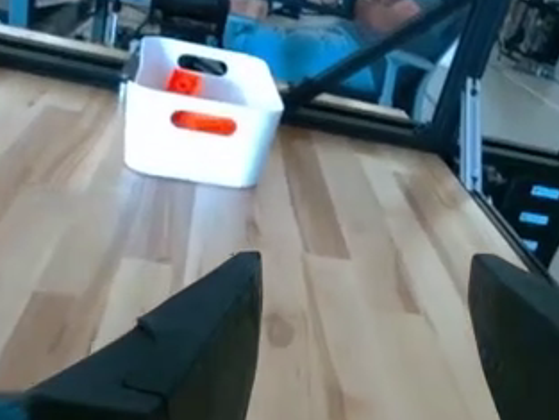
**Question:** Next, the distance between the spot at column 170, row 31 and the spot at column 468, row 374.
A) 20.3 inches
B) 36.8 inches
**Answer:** A)

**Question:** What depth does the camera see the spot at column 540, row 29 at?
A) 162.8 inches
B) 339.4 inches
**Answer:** A)

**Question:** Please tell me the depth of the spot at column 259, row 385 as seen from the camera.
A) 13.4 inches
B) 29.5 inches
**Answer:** A)

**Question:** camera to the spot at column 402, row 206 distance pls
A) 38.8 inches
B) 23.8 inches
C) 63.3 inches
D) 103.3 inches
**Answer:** B)

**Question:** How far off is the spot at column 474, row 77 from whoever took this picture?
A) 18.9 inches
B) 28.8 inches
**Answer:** B)

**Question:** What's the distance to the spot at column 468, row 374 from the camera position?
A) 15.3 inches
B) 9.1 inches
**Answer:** A)

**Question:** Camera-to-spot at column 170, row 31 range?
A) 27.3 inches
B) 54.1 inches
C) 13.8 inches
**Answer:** A)

